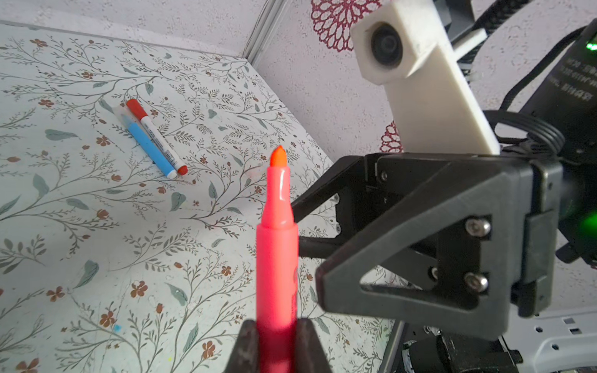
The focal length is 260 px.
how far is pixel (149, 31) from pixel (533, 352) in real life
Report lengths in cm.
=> 81.8 centimetres
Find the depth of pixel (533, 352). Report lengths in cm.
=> 32.2 centimetres
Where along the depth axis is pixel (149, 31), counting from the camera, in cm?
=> 55.0 centimetres
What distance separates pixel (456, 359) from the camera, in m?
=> 0.357 metres
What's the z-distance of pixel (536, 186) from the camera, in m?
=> 0.110 metres
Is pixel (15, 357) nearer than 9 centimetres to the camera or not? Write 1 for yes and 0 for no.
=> 0
